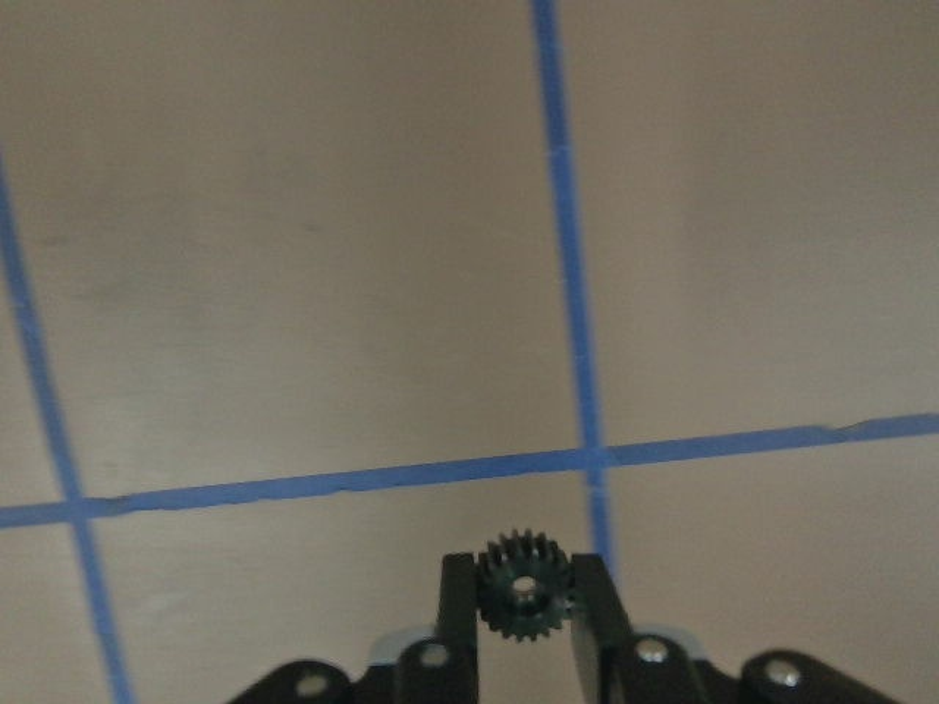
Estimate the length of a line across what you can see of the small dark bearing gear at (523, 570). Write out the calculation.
Actual size ≈ 2.3 cm
Edge pixels: (522, 534), (527, 637)
Size in the image = √((527 - 522)² + (637 - 534)²) = 103 px
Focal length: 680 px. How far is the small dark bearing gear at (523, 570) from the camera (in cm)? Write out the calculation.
Depth = focal length · actual size / size in the image = 680 · 2.3 / 103 = 15.2 cm
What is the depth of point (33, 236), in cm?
29.0
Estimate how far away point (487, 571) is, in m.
0.154
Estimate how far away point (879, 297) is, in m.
0.298
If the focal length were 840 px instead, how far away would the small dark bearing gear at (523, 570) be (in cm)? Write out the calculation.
Depth = focal length · actual size / size in the image = 840 · 2.3 / 103 = 18.8 cm
